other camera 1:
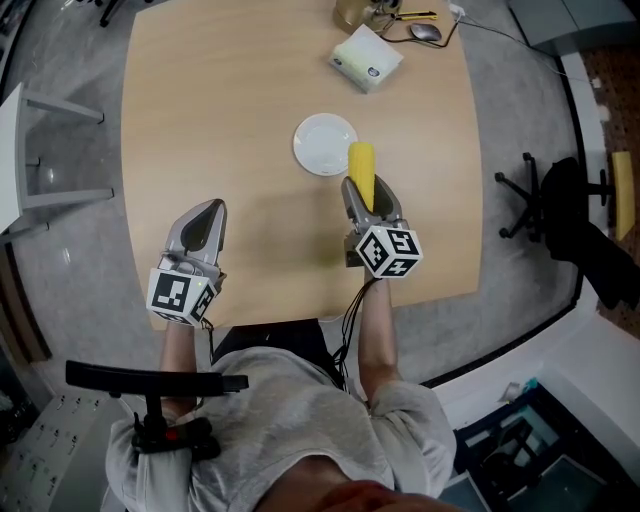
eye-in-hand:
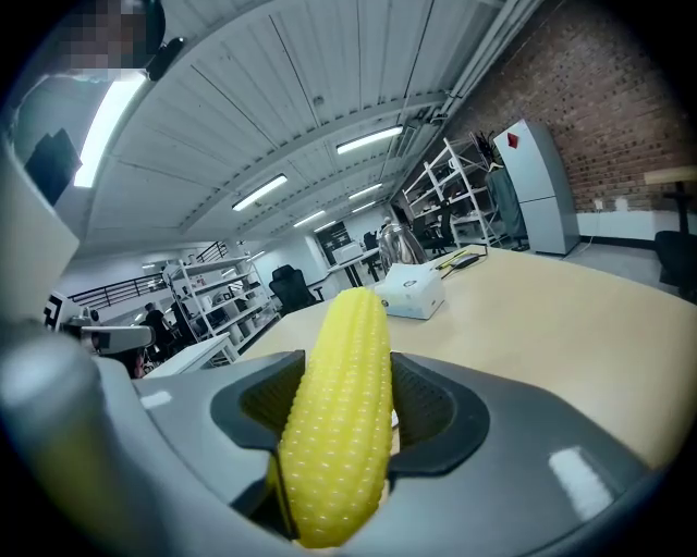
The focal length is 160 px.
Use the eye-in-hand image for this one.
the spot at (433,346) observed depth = 0.8 feet
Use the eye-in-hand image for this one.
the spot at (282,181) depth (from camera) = 8.2 feet
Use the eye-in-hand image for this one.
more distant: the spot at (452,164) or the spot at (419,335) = The spot at (452,164)
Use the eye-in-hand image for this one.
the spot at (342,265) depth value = 8.0 feet
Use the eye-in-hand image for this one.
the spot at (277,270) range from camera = 7.4 feet
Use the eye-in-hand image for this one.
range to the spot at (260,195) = 8.5 feet
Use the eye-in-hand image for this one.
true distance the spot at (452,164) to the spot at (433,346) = 10.7 feet
